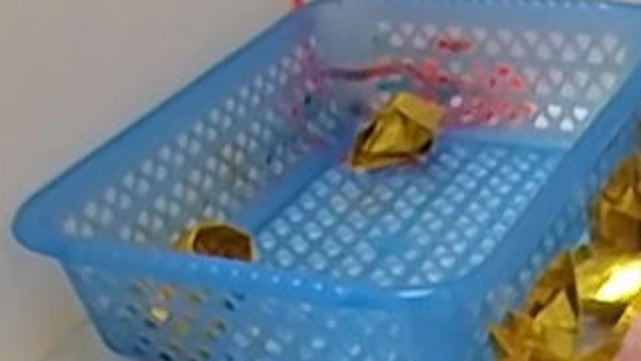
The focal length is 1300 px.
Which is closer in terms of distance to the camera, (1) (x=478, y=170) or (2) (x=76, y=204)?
(2) (x=76, y=204)

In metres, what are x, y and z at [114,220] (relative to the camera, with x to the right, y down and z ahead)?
(-0.102, 0.020, 0.641)

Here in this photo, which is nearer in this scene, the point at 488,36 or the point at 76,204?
the point at 76,204

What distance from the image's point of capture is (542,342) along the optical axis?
550 mm

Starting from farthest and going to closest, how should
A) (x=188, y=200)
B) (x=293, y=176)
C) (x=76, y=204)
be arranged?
(x=293, y=176)
(x=188, y=200)
(x=76, y=204)

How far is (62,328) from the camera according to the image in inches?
25.05

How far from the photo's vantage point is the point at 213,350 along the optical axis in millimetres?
579

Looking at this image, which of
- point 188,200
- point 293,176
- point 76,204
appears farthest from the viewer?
point 293,176

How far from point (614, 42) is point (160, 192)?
27.1 centimetres

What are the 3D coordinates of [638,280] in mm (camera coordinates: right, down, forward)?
(146, 46, 596)

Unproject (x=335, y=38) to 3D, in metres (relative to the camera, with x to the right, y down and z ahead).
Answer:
(0.009, -0.088, 0.811)

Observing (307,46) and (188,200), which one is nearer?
(188,200)

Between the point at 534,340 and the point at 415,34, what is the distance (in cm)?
30.1

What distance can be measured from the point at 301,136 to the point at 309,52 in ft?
0.17

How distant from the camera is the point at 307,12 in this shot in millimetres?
801

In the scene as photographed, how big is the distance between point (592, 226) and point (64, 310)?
26.1 centimetres

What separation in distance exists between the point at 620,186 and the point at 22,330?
0.30 metres

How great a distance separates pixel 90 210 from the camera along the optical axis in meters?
0.63

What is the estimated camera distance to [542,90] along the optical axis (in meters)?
0.77

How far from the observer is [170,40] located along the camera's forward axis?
0.74 m

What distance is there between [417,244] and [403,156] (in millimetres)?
97

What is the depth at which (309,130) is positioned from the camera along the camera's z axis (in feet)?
2.61

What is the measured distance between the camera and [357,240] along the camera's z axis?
69.5 cm
